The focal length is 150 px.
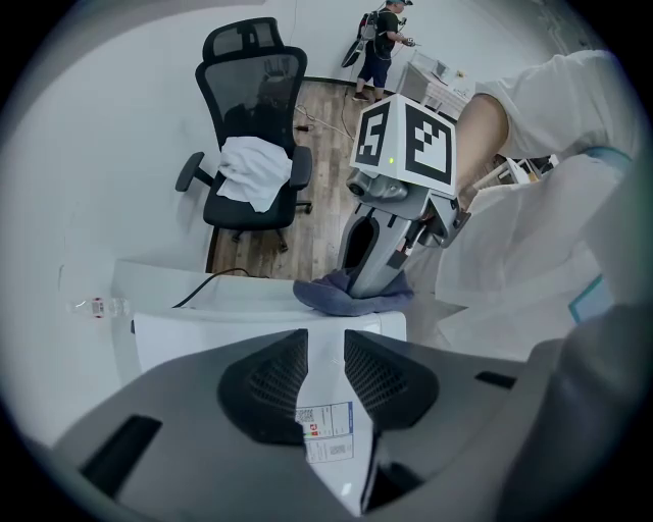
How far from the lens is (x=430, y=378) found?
44 mm

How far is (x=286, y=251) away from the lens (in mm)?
1134

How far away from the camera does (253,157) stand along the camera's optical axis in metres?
0.640

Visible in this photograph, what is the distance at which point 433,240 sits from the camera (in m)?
0.152

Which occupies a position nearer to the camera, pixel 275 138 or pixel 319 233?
pixel 275 138

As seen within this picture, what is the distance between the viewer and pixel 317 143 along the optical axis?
4.592 ft

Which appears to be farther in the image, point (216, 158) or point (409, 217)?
point (216, 158)

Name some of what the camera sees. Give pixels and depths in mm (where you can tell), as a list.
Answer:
- cloth (337, 297): 149 mm
- label (327, 434)

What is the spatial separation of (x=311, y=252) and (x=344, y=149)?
3.856 ft

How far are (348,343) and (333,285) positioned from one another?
73 millimetres

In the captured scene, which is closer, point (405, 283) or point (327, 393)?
point (327, 393)

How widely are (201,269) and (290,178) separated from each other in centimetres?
90.8

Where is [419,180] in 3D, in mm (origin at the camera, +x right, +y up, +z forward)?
(65, 54, 91)

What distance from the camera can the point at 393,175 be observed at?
0.297 feet

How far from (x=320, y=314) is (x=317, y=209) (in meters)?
1.188

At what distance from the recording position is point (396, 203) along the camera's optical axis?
125 mm

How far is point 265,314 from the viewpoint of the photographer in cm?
12.8

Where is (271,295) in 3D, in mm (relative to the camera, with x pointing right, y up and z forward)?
(-133, -89, 358)
